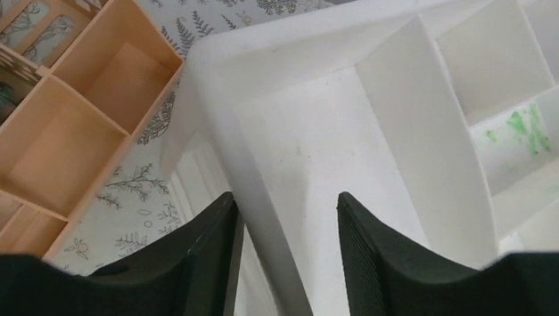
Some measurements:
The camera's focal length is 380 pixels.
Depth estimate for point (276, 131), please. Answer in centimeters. 18.9
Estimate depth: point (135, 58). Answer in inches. 14.5
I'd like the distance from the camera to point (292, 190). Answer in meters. 0.190
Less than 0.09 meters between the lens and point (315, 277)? No.
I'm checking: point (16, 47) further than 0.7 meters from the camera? No.
